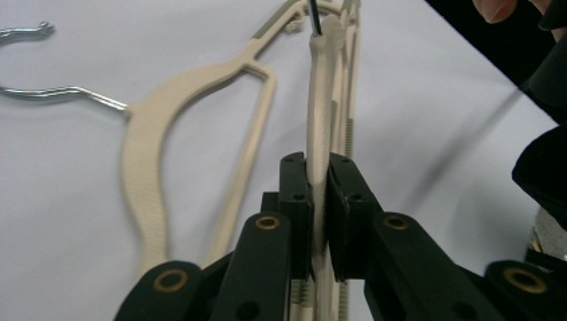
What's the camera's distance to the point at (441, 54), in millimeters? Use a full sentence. In this image, the depth of the point at (441, 54) is roughly 357 mm.
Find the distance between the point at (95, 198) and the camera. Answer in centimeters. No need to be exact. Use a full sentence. Looking through the camera, the point at (95, 198) is about 14 cm away.
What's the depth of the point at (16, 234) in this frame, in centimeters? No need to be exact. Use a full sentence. The estimated depth of the point at (16, 234) from the camera is 12 cm.
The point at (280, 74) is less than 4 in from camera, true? no
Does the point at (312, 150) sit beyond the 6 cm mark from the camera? yes
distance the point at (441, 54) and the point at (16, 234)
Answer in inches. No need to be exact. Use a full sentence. The point at (441, 54) and the point at (16, 234) sit about 17 in from each other.
